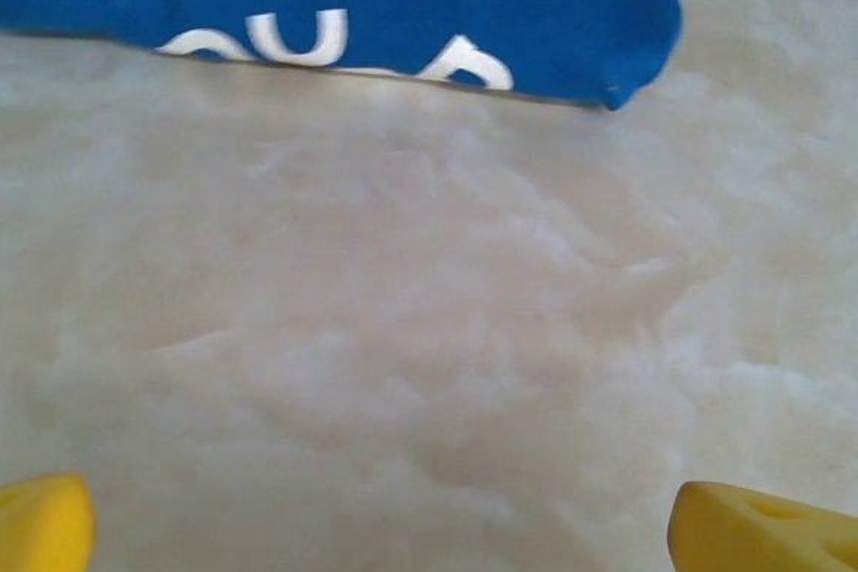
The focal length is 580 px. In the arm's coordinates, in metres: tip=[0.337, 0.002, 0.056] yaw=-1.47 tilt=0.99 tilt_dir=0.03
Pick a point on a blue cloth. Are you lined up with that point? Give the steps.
Blue cloth: pixel (577, 15)
Where the gripper would land, going straight down: (359, 545)
Error right in the picture ≈ 0.060 m
Error up in the picture ≈ 0.145 m
Picture right, in the arm's axes = (cos(yaw), sin(yaw)) = (cos(-1.47), sin(-1.47)) = (0.101, -0.995)
Picture up, in the arm's axes = (-sin(yaw), cos(yaw)) = (0.995, 0.101)
Move = error right × picture right + error up × picture up = 0.060 × (0.101, -0.995) + 0.145 × (0.995, 0.101) = (0.150, -0.045) m
New position = tip + move = (0.337, 0.002) + (0.150, -0.045) = (0.487, -0.043) m
Length of the move = √(0.150² + (-0.045)²) = 0.157 m
Lined up (within 0.02 m)? 0.157 ≥ 0.02, so no
